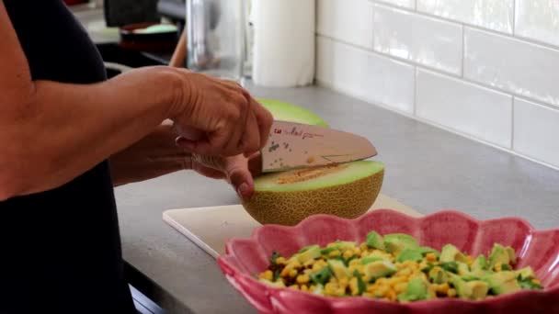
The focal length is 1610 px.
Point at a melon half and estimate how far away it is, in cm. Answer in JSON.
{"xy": [313, 184], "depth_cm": 178.5}
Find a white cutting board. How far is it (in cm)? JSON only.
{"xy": [236, 223], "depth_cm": 183.4}
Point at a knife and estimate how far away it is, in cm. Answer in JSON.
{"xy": [310, 147], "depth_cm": 185.2}
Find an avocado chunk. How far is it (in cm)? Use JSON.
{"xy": [502, 283], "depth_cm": 144.9}
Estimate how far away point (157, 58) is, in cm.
265.2
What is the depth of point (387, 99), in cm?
233.4
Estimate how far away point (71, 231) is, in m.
1.64
